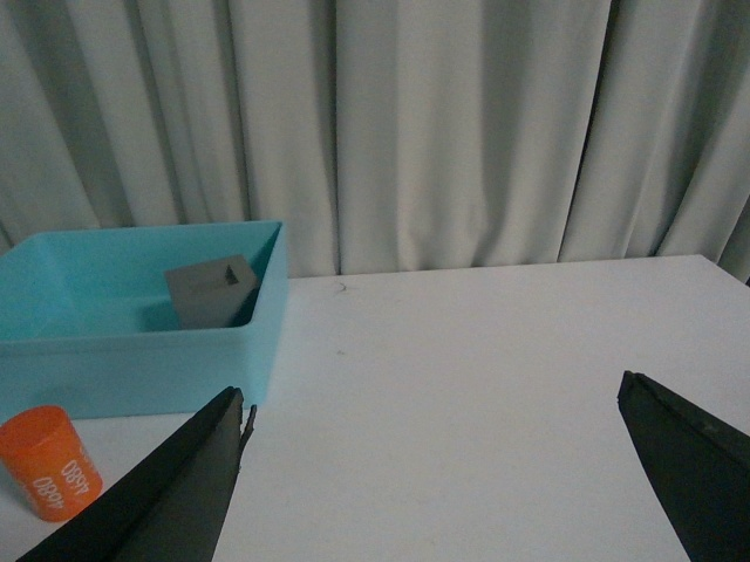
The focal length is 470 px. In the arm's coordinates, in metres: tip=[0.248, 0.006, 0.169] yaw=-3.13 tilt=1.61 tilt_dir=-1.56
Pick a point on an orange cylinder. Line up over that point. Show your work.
Orange cylinder: pixel (42, 453)
Where the gripper would land: below the image
Offset right in the image ≈ -0.250 m
Offset up in the image ≈ 0.157 m
Image right, in the arm's axes = (cos(yaw), sin(yaw)) = (cos(-3.13), sin(-3.13)) = (-1.000, -0.012)
Image up, in the arm's axes = (-sin(yaw), cos(yaw)) = (0.012, -1.000)
Move = offset right × image right + offset up × image up = -0.250 × (-1.000, -0.012) + 0.157 × (0.012, -1.000) = (0.252, -0.154) m
New position = tip + move = (0.248, 0.006) + (0.252, -0.154) = (0.500, -0.148) m
Distance to move = √(0.252² + (-0.154)²) = 0.295 m
Lined up before the move (within 0.02 m)? 0.295 ≥ 0.02, so no
